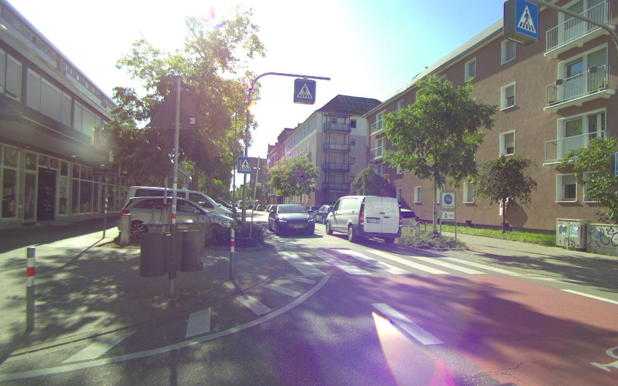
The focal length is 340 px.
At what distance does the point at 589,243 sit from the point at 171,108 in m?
14.5

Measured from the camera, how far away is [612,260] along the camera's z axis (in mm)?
9944

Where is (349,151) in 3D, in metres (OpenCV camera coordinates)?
(6.28, -6.12, 52.64)

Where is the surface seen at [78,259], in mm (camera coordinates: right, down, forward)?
(-5408, 1495, 8109)

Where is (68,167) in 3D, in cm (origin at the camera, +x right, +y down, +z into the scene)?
(-1289, -131, 1850)

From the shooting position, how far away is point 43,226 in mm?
15123

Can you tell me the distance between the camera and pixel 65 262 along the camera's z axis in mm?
7593

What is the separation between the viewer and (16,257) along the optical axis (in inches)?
319

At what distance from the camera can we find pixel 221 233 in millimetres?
11731

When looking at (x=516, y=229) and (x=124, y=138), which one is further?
(x=516, y=229)

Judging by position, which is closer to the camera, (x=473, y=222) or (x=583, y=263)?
(x=583, y=263)

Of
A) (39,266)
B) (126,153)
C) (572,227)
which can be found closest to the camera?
(39,266)

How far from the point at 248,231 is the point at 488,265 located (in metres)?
7.54

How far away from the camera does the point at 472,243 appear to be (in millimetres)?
13840

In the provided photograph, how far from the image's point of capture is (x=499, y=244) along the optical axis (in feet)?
45.4

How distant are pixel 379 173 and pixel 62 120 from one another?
24839mm

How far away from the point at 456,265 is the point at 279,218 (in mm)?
9479

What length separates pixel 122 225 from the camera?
11.0 meters

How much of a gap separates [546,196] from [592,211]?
15.2 feet

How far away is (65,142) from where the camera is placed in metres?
13.9

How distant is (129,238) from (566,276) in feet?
44.7

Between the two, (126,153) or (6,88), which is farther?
(6,88)

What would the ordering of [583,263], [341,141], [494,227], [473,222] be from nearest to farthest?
[583,263], [494,227], [473,222], [341,141]
